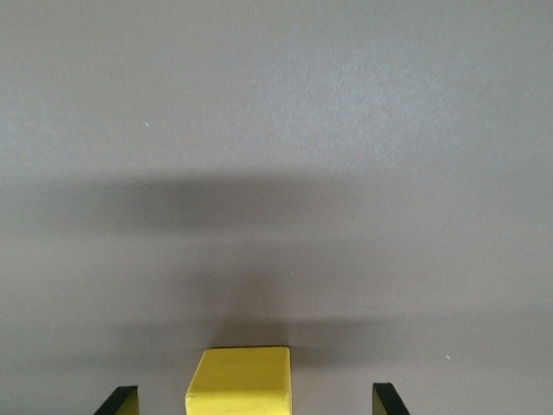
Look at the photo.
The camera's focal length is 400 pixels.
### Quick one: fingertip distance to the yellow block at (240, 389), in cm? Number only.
2.8

